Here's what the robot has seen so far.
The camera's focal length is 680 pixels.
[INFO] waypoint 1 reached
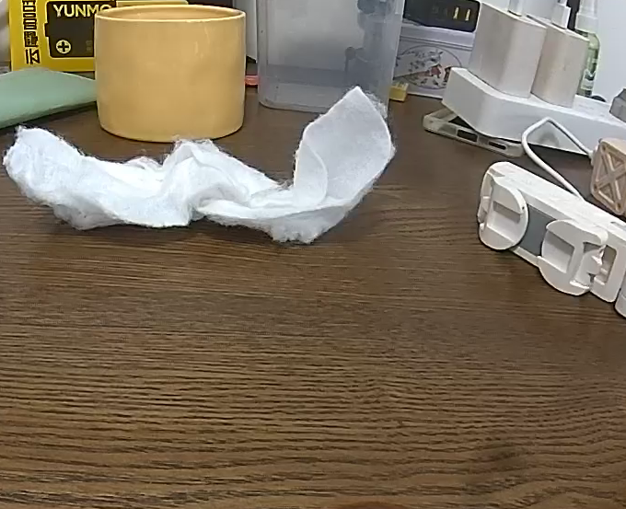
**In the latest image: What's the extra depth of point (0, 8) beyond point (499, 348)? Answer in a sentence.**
With point (499, 348) set to zero depth, point (0, 8) sits at 350 mm.

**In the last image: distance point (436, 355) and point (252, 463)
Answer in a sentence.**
The real-world distance between point (436, 355) and point (252, 463) is approximately 84 mm.

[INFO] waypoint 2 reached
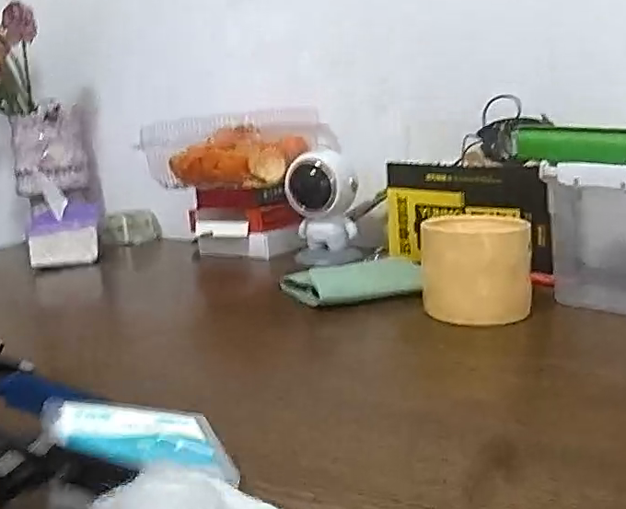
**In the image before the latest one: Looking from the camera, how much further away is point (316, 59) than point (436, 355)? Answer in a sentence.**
The distance from the camera to point (316, 59) exceeds that to point (436, 355) by 236 mm.

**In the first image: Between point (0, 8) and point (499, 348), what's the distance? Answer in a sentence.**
Taking depth into account, point (0, 8) and point (499, 348) are 574 mm apart.

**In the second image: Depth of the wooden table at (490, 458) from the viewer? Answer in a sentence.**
The distance between the lens and the wooden table at (490, 458) is 320 mm.

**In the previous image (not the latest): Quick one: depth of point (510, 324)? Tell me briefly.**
Point (510, 324) lies at roughly 256 mm from the camera.

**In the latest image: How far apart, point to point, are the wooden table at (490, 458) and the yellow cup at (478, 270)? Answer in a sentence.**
The actual distance between the wooden table at (490, 458) and the yellow cup at (478, 270) is close to 220 mm.

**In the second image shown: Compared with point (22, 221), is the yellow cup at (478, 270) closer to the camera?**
yes

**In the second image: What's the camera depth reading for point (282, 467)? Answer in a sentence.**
Relative to the camera, point (282, 467) sits at a depth of 322 mm.

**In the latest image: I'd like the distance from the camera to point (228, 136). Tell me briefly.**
The camera depth at point (228, 136) is 854 mm.

